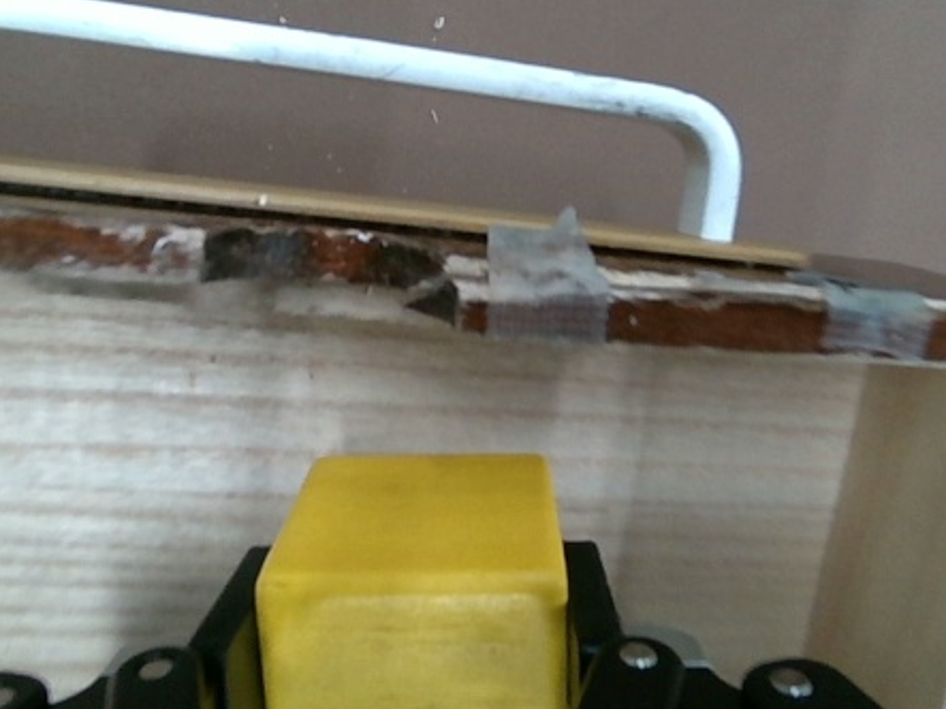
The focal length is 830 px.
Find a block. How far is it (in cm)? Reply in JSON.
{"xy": [408, 618], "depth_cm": 12.5}
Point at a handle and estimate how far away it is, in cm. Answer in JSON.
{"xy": [300, 54], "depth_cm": 15.4}
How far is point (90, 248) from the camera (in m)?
0.12
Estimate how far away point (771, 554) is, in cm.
23.4
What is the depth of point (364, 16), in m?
0.29
